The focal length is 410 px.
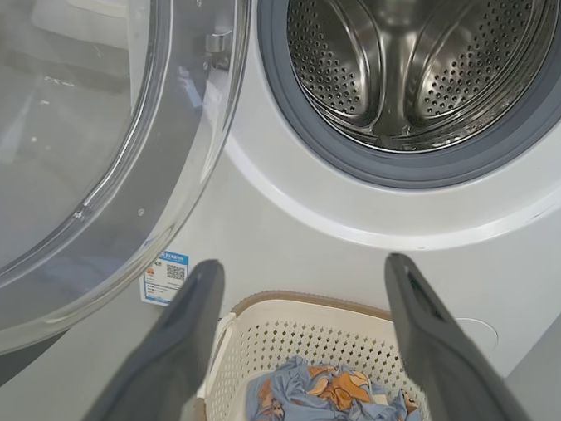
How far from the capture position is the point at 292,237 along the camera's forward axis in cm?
49.6

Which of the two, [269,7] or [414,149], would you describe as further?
[414,149]

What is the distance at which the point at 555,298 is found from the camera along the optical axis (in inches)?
19.18

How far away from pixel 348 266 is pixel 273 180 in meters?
0.145

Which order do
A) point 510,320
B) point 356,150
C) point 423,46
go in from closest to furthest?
point 356,150 < point 510,320 < point 423,46

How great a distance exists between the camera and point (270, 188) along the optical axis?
470mm

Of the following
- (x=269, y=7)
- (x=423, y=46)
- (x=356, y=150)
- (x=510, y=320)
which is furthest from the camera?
(x=423, y=46)

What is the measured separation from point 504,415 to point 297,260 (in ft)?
1.490

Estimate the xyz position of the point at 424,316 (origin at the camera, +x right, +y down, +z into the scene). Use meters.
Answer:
(0.030, 0.022, 0.083)

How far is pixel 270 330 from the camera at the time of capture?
0.534m

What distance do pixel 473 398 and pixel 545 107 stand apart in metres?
0.407

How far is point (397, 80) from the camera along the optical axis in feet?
2.164

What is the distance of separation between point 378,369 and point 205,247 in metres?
0.281

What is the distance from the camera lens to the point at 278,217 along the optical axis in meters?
0.482

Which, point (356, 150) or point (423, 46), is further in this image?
point (423, 46)

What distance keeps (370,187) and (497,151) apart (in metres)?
0.139

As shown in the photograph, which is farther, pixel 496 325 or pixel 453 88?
pixel 453 88

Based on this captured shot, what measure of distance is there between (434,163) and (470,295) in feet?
0.624

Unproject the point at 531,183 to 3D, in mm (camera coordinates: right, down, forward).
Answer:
(273, -29, 423)

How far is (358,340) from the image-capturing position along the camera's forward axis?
53.3 cm

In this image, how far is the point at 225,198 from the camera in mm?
477

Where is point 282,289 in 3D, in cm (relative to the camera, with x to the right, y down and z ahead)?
(0.3, 10.5, 54.9)

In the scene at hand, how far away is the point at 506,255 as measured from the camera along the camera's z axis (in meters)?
0.463
